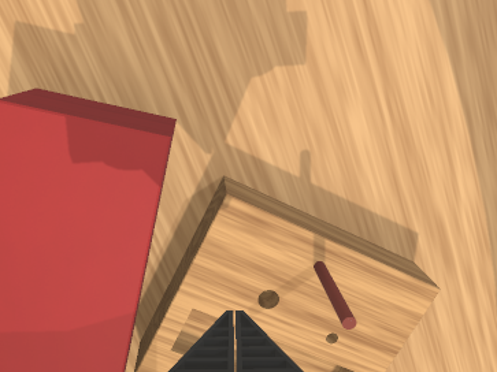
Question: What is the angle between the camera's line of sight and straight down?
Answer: ~18°

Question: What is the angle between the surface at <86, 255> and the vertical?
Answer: ~90°

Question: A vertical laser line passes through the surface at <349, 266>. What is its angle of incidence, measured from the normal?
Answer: ~0°

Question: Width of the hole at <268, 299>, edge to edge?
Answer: ~1.0 cm

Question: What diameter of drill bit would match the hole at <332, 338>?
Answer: ~0.6 cm

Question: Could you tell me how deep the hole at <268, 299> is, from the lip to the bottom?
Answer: ~1.4 cm

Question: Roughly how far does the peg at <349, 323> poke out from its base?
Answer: ~4.4 cm

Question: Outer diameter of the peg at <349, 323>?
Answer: ~0.5 cm

